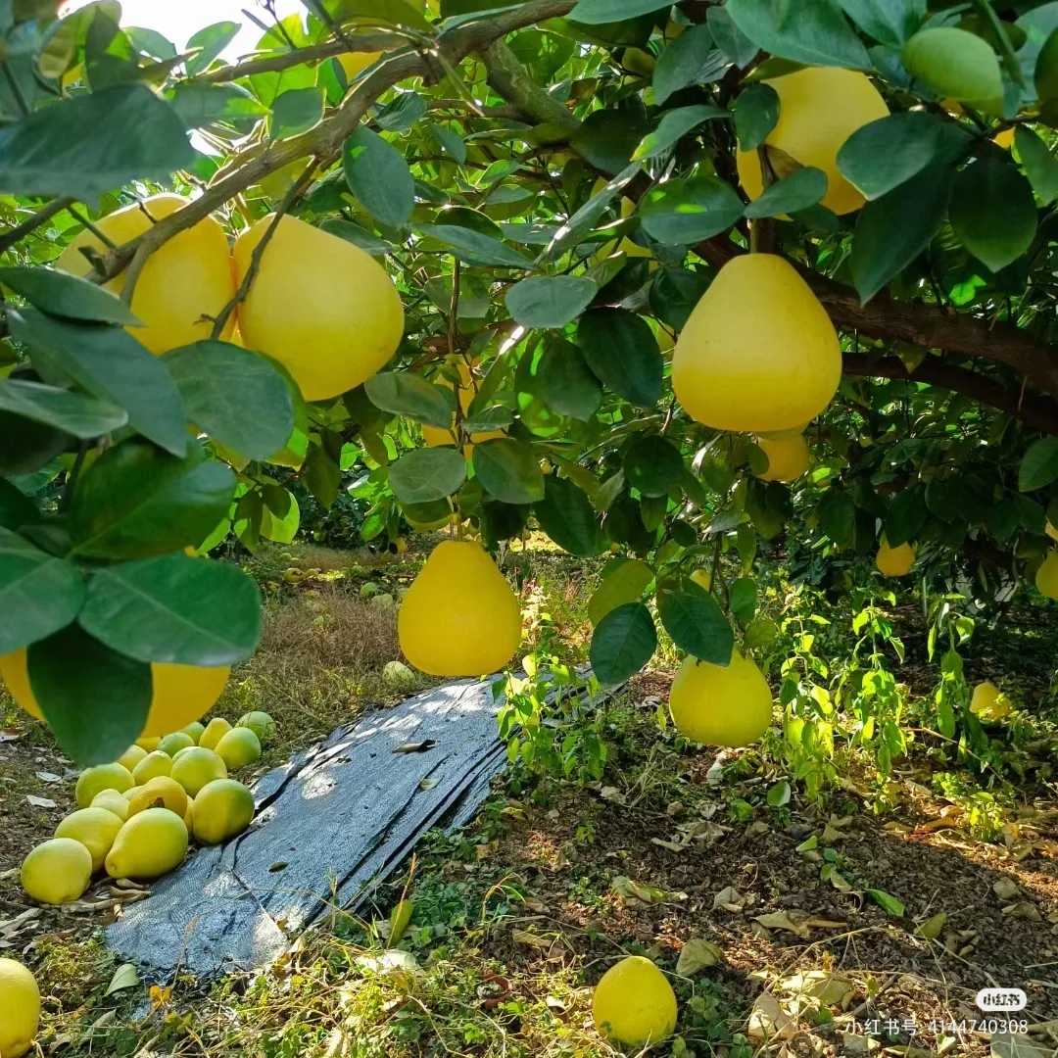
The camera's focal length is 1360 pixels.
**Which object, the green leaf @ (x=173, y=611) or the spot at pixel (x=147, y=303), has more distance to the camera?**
The spot at pixel (x=147, y=303)

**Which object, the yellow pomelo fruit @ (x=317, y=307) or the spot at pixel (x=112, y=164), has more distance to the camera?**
The yellow pomelo fruit @ (x=317, y=307)

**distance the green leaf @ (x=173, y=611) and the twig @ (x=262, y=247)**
0.393m

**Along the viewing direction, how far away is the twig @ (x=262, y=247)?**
1.067m

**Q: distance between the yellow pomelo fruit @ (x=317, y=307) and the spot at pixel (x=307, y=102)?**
0.168m

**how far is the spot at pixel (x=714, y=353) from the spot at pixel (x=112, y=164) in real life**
0.526m

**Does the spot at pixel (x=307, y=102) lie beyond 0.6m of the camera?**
Yes

